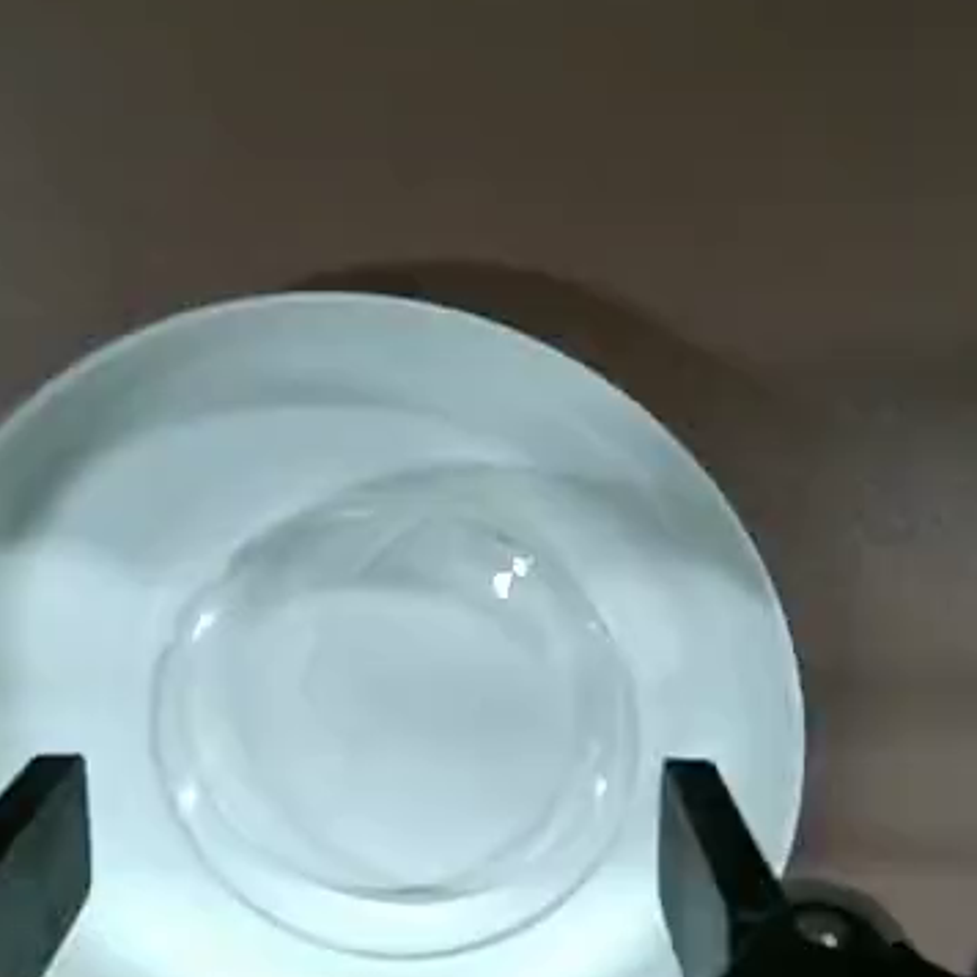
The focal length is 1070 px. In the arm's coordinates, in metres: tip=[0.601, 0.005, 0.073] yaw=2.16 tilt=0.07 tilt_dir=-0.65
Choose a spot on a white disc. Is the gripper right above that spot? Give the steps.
White disc: at (349, 684)
Spot straight below the gripper: (425, 625)
Gap right in the image ≈ -0.016 m
Gap up in the image ≈ -0.013 m
Image right, in the arm's axes = (cos(yaw), sin(yaw)) = (cos(2.16), sin(2.16)) = (-0.556, 0.831)
Image up, in the arm's axes = (-sin(yaw), cos(yaw)) = (-0.831, -0.556)
Move = gap right × image right + gap up × image up = -0.016 × (-0.556, 0.831) + (-0.013) × (-0.831, -0.556) = (0.020, -0.006) m
Target = tip + move = (0.601, 0.005) + (0.020, -0.006) = (0.621, -0.001) m
Distance to move = √(0.020² + (-0.006)²) = 0.021 m
Lined up (within 0.02 m)? 0.021 ≥ 0.02, so no
